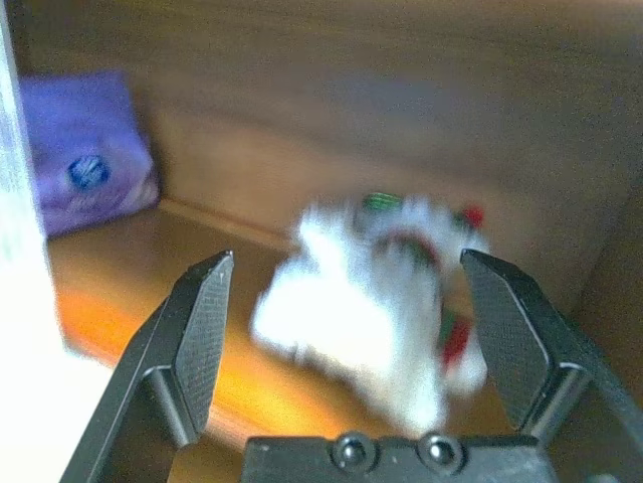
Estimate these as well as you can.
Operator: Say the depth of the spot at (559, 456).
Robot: approximately 7.2 cm
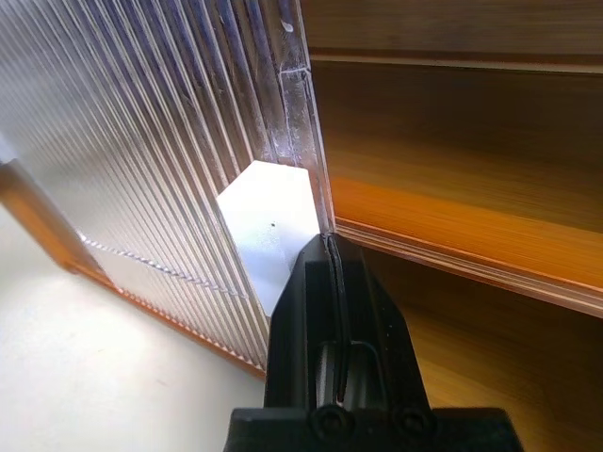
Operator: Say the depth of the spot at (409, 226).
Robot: approximately 25.1 cm
